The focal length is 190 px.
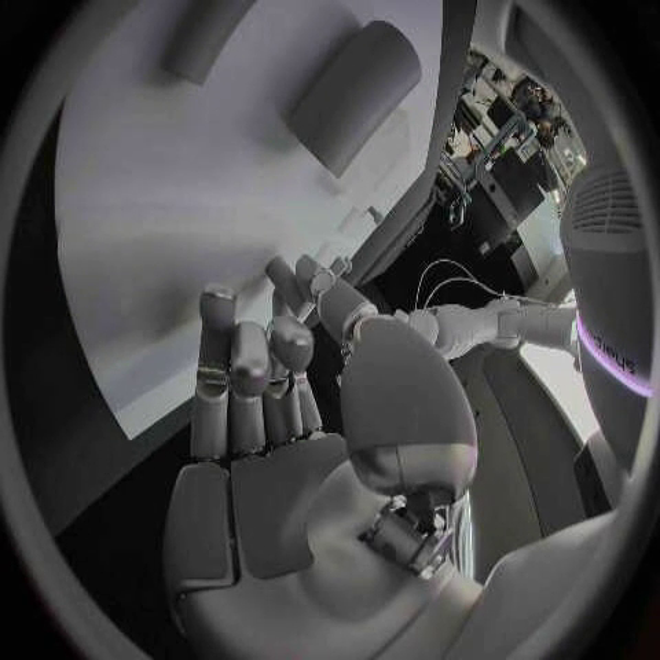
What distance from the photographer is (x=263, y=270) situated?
14.9cm

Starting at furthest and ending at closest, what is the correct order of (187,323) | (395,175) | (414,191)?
(414,191)
(395,175)
(187,323)

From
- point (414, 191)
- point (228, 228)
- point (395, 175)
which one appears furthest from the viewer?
point (414, 191)

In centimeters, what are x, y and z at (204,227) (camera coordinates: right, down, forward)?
(-6.0, -4.0, 7.6)

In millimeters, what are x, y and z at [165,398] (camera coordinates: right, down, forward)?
(-166, 59, 145)

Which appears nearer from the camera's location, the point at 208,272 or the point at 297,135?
the point at 297,135

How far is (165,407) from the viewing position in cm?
15.6

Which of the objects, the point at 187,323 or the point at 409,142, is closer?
the point at 187,323

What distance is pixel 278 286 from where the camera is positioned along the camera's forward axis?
5.15 inches

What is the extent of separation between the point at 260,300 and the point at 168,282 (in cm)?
10.8

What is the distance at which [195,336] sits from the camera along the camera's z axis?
5.13 inches

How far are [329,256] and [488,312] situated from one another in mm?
482

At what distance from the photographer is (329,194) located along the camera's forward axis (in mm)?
137

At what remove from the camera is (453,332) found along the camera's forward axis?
1.201 ft

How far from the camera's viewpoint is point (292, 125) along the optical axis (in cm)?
6.4

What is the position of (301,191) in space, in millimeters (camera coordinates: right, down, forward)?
(-15, -74, 112)

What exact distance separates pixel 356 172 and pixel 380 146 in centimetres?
2.9

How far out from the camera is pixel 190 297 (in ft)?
0.325

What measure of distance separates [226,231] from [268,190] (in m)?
0.031

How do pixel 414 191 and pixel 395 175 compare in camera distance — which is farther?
pixel 414 191

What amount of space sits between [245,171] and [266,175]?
0.045ft

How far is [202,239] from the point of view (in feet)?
0.262

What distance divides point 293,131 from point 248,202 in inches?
1.56
